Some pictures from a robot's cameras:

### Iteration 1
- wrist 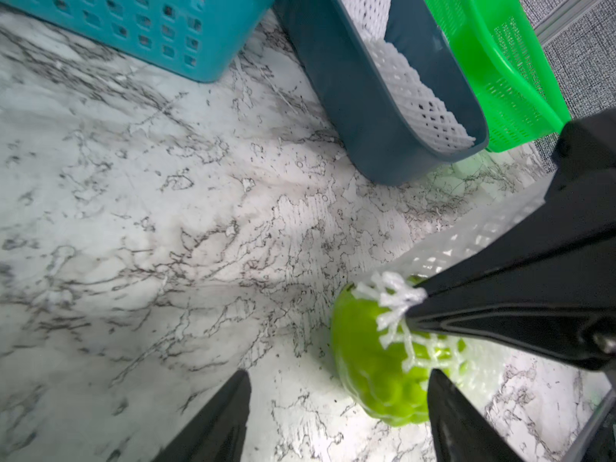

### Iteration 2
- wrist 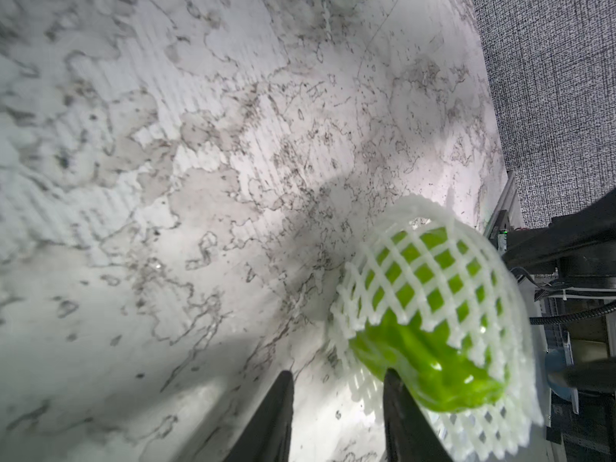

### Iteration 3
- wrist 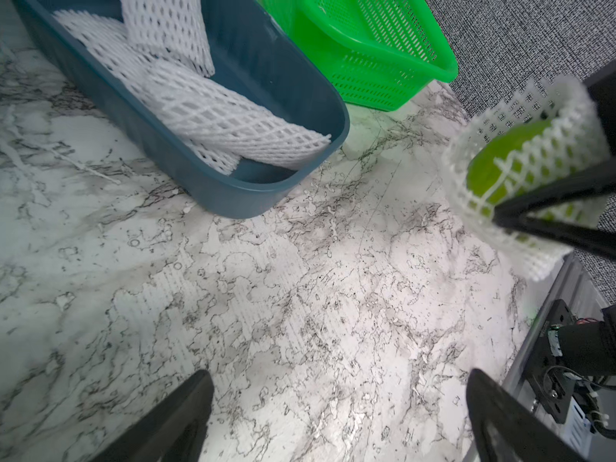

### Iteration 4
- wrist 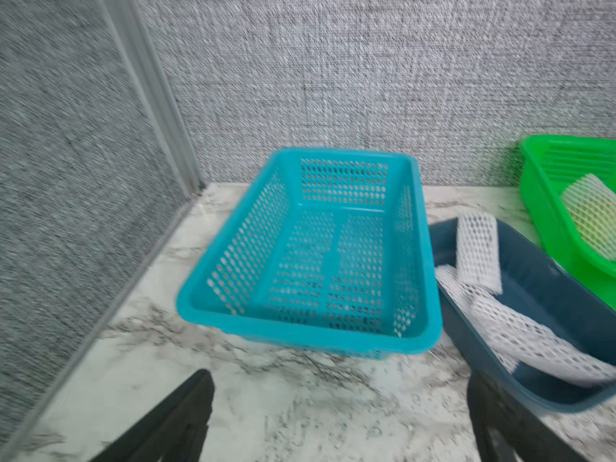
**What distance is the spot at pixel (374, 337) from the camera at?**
21.8 cm.

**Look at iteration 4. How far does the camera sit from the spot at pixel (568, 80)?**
45.1 cm.

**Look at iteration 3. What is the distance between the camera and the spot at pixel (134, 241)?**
18.8 cm.

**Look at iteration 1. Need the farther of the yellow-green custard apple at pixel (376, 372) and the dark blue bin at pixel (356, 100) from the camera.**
The dark blue bin.

